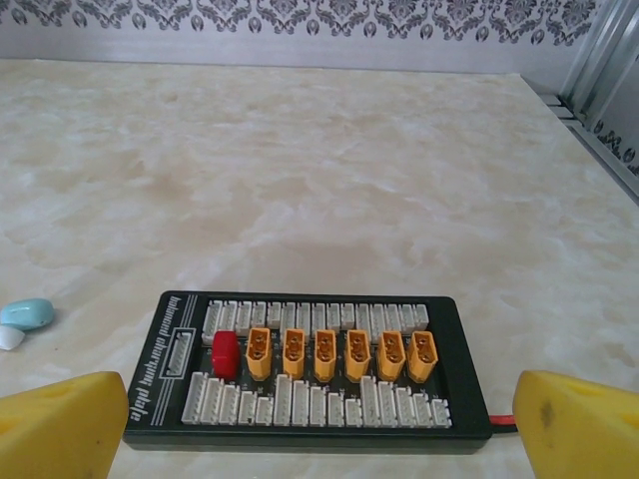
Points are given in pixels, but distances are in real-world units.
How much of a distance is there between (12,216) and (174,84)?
8.22 inches

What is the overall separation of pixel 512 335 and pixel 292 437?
0.124m

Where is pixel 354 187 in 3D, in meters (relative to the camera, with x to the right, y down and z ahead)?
(0.025, -0.041, 0.284)

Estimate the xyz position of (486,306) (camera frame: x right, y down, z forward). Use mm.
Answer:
(91, 34, 212)

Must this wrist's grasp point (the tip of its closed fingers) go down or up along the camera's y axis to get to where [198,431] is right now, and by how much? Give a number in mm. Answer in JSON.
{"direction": "down", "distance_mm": 35}

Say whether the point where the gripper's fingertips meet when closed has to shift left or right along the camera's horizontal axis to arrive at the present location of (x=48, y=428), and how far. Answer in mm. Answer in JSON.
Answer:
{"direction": "left", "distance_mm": 48}

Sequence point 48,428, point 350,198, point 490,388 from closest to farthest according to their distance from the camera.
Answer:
point 48,428, point 490,388, point 350,198

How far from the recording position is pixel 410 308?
0.186 metres

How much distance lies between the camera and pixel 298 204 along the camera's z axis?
0.878 feet

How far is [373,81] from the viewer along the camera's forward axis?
415mm

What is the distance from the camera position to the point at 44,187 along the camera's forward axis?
0.270 meters

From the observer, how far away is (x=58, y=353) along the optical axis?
18.4cm

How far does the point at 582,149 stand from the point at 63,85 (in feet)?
1.596

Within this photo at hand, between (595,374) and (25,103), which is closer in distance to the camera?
(595,374)

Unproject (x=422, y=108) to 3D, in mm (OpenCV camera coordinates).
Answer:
(99, -130, 375)

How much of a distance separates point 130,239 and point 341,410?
0.165 metres

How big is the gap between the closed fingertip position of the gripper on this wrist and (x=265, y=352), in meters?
0.072

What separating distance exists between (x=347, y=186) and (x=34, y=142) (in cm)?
25.3

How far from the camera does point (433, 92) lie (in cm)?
40.3

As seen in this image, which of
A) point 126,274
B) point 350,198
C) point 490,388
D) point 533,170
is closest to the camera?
point 490,388

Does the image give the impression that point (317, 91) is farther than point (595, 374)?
Yes

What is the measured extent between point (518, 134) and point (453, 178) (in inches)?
4.06

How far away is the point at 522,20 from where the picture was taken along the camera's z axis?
403 millimetres

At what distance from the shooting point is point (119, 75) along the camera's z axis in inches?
15.84

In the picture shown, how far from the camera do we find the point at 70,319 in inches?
7.75

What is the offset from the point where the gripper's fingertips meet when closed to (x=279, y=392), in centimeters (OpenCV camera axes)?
(-1.7, 2.4, 6.3)

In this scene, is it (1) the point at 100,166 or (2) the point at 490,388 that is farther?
(1) the point at 100,166
